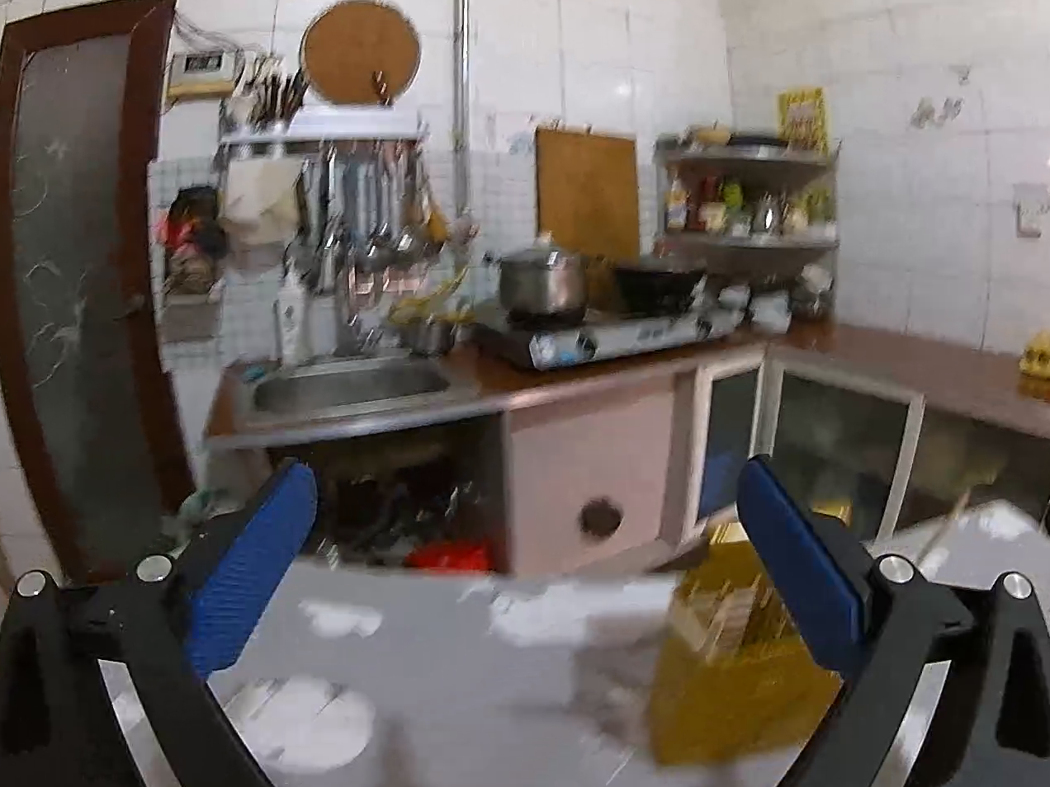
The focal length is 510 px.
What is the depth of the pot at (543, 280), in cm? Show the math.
Physical size ≈ 22.0 cm
Edges: (499, 277), (585, 277)
Size in the image = 585 − 499 = 86 px
Distance = focal length × physical size / size in the image = 510 × 22.0 / 86 = 130.5 cm
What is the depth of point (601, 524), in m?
1.297
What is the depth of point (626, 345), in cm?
125.1
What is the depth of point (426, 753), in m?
0.248
